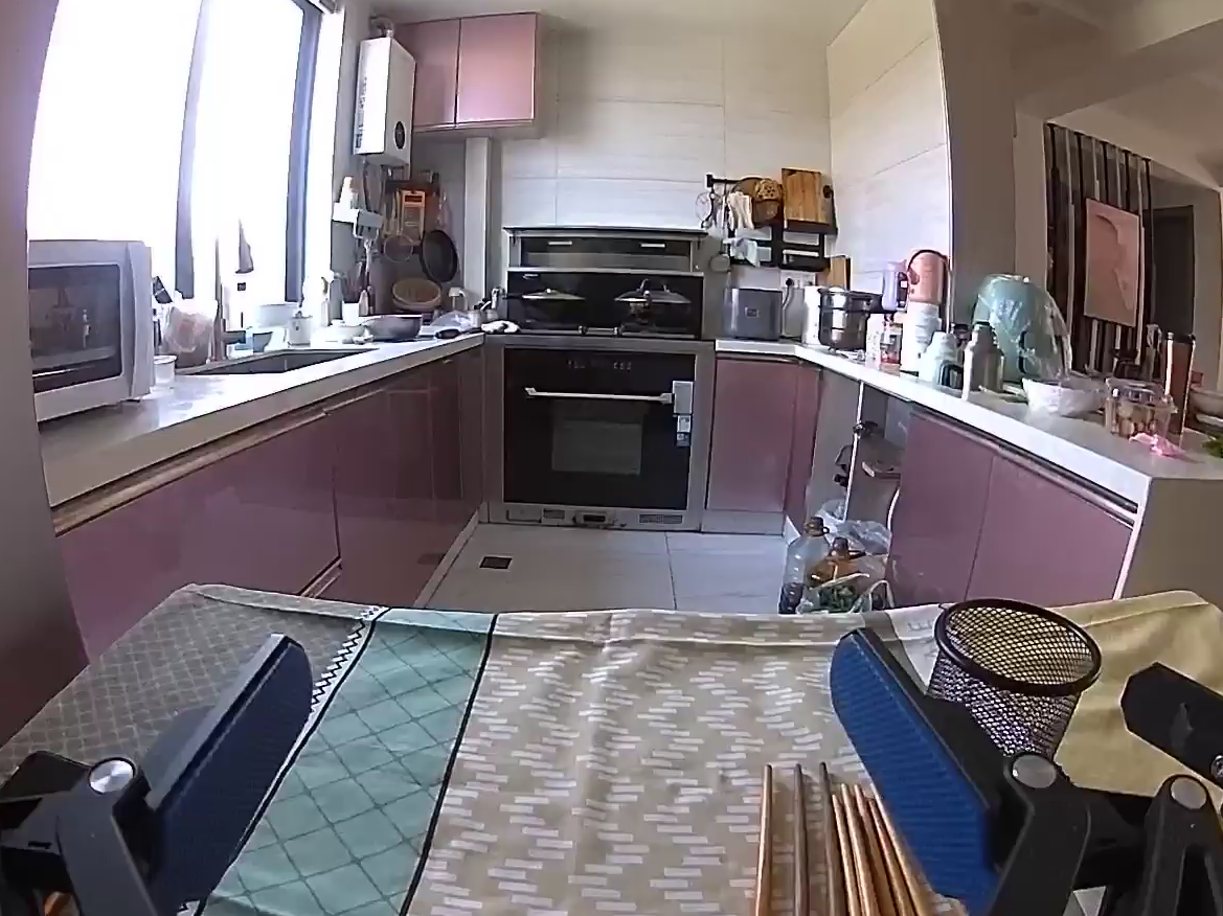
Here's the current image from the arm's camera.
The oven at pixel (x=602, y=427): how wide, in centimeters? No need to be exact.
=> 89 cm
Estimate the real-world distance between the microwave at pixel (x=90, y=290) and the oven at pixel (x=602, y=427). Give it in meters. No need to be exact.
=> 2.06 m
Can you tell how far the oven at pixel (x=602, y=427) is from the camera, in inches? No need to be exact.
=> 102 in
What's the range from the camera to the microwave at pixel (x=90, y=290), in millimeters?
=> 716 mm
